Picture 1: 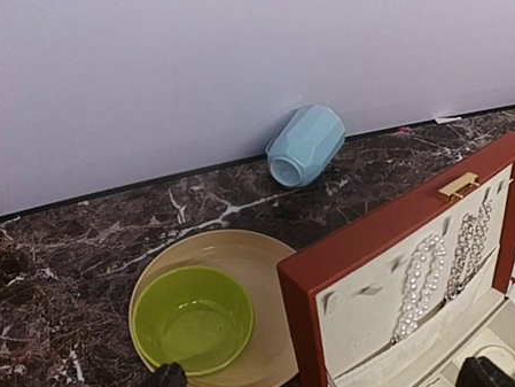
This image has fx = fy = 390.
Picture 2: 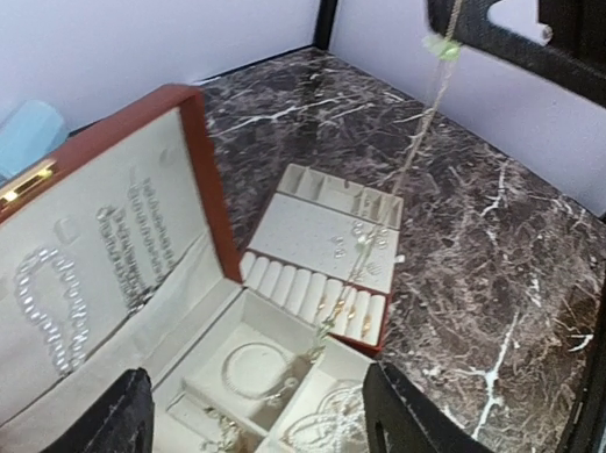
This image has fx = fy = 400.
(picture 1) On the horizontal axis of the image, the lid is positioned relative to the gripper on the right.
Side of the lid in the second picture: left.
